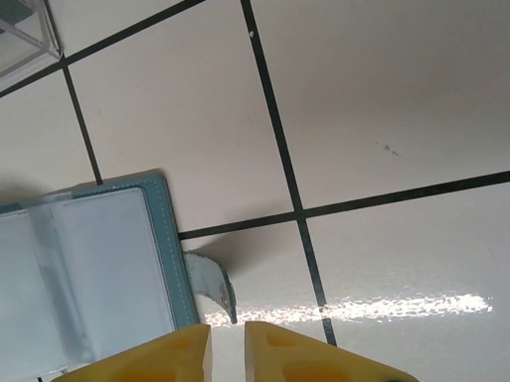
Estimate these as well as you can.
the open card holder seen at (52, 285) left or right of hand	left
the open card holder seen at (52, 285) offset from the gripper tips along pointing direction	11.1 cm
